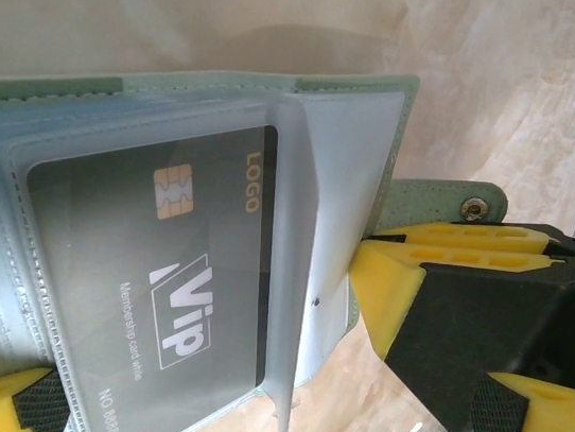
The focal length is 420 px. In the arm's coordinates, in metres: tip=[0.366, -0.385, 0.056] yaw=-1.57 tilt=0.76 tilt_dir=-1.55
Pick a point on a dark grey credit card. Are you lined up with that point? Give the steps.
Dark grey credit card: pixel (156, 231)
Where the gripper would land if lowered straight down: (200, 335)
Offset right in the picture ~ -0.009 m
Offset up in the picture ~ 0.033 m
Picture right, in the arm's axes = (cos(yaw), sin(yaw)) = (cos(-1.57), sin(-1.57)) = (0.001, -1.000)
Picture up, in the arm's axes = (-sin(yaw), cos(yaw)) = (1.000, 0.001)
Move = offset right * picture right + offset up * picture up = -0.009 * (0.001, -1.000) + 0.033 * (1.000, 0.001) = (0.033, 0.009) m
Target = tip + move = (0.366, -0.385) + (0.033, 0.009) = (0.399, -0.376) m
Distance to move = sqrt(0.033**2 + 0.009**2) = 0.034 m
Lined up (within 0.02 m)? 0.034 >= 0.02, so no
